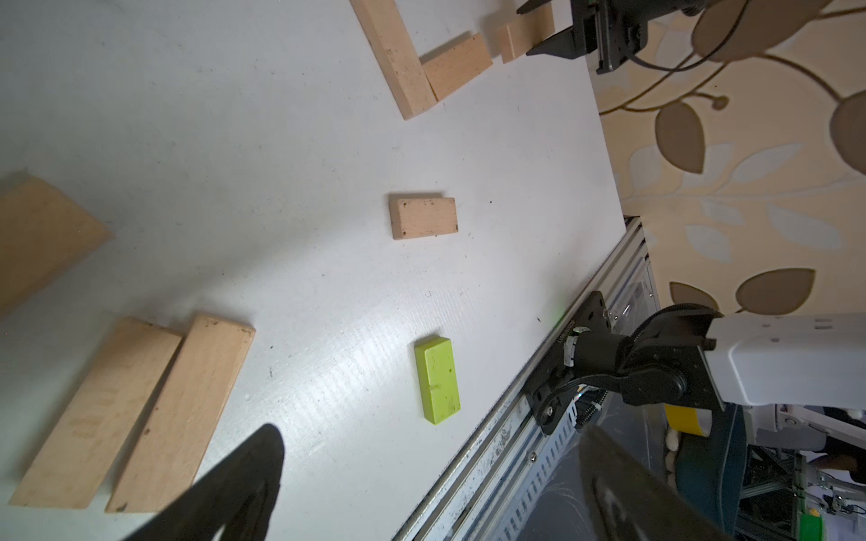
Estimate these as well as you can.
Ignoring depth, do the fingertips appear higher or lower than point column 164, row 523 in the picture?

higher

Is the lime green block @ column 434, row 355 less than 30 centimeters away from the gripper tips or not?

yes

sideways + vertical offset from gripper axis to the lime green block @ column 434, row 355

right: 0.3 centimeters, down: 8.1 centimeters

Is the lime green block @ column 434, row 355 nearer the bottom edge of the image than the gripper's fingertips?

no

